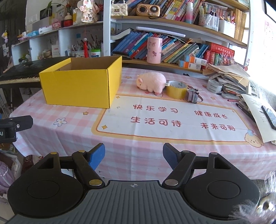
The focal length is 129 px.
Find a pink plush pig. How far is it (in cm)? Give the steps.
Location: (152, 83)
Edge pixels: (148, 91), (154, 71)
Apparent size = √((154 − 148)² + (91 − 71)²) = 21 px
True size ≈ 7.4 cm
Depth = focal length × true size / apparent size = 129 × 7.4 / 21 = 45.5 cm
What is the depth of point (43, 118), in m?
0.32
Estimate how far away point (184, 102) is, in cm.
42.5
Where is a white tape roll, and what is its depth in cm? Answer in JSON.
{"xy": [214, 86], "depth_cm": 51.8}
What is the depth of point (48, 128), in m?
0.29
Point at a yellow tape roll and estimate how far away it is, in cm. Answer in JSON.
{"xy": [177, 89], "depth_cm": 42.7}
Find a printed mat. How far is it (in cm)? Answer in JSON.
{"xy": [172, 119], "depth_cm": 34.5}
